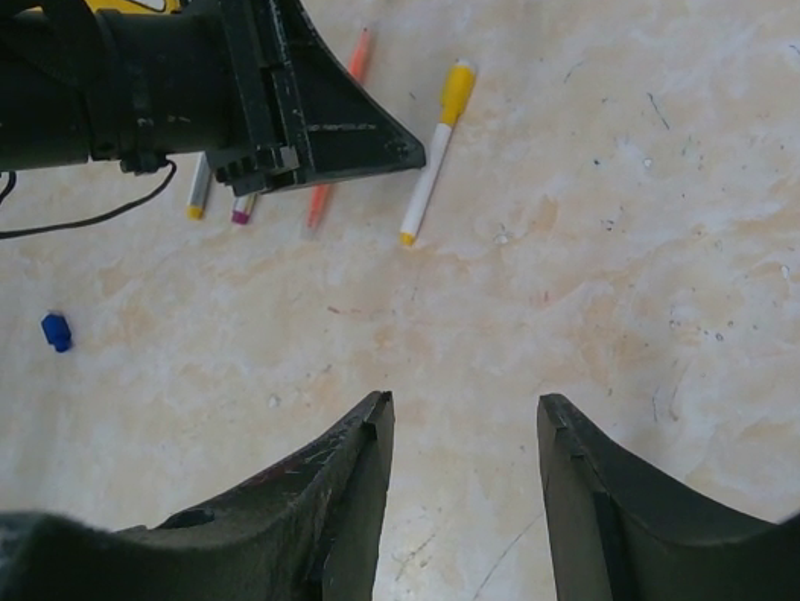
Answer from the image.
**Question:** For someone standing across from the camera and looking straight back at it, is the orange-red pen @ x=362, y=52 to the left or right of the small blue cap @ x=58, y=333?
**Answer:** Left.

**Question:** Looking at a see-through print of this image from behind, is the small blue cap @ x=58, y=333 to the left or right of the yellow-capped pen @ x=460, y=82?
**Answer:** Right.

